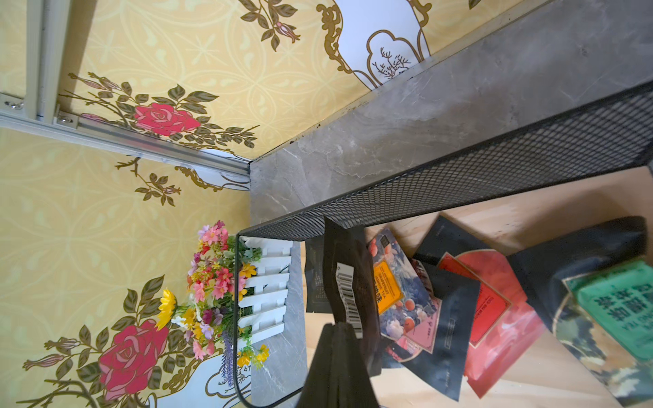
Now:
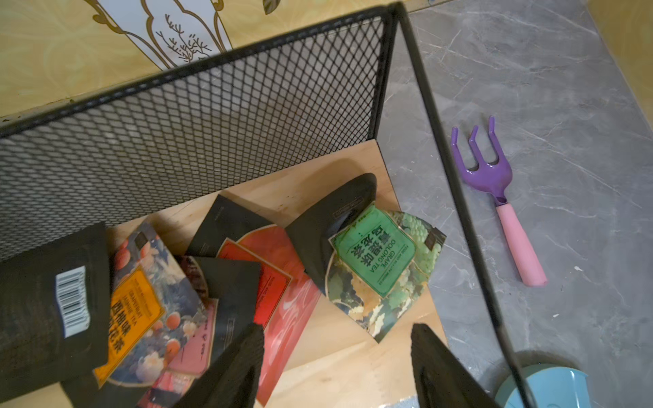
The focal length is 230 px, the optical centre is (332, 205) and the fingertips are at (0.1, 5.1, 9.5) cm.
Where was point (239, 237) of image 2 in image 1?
[458, 254]
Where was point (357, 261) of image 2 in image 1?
[603, 312]
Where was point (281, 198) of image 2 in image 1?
[500, 225]
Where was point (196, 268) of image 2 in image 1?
[423, 270]
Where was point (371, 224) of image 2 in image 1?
[633, 280]
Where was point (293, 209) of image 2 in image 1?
[512, 236]
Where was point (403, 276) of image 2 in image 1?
out of view
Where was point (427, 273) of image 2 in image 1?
out of view
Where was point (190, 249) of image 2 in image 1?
[417, 254]
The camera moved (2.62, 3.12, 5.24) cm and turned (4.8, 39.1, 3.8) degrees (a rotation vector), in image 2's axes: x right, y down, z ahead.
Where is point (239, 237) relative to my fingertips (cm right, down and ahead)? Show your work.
In image 1: (458, 254)
Lens distortion: small
Without the rotation = (458, 254) rotated by (-4.8, -39.1, -3.8) degrees = (294, 266)
Disparity in x = 294 - 239 = 55 px
Pixels from centre = 294 - 332 = -38 px
Depth = (focal length · move right - pixels from centre · move ahead) / disparity = (230 · 2.62 - (-38) · 5.24) / 55 = (602.6 - (-199.12)) / 55 = 801.72 / 55 = 14.6 cm
Right of the camera = (x - centre x) · depth / focal length = (239 - 332) · 14.6 / 230 = -5.9 cm
Down from the camera = (y - centre y) · depth / focal length = (237 - 205) · 14.6 / 230 = 2.0 cm
Offset = (right, down, depth) - fingertips = (-5.9, 2.0, 14.6) - (0.1, 5.1, 9.5) = (-6.0, -3.1, 5.1) cm
Would closing now pinch that exact spot? no
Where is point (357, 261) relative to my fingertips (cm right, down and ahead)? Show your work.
In image 1: (603, 312)
Lens distortion: small
Without the rotation = (603, 312) rotated by (-4.8, -39.1, -3.8) degrees = (382, 285)
Disparity in x = 382 - 357 = 25 px
Pixels from centre = 382 - 332 = 50 px
Depth = (focal length · move right - pixels from centre · move ahead) / disparity = (230 · 2.62 - 50 · 5.24) / 25 = (602.6 - 262) / 25 = 340.6 / 25 = 13.6 cm
Right of the camera ≈ 1.5 cm
Down from the camera ≈ 3.1 cm
Offset = (right, down, depth) - fingertips = (1.5, 3.1, 13.6) - (0.1, 5.1, 9.5) = (1.4, -2.0, 4.1) cm
Would closing now pinch that exact spot? no
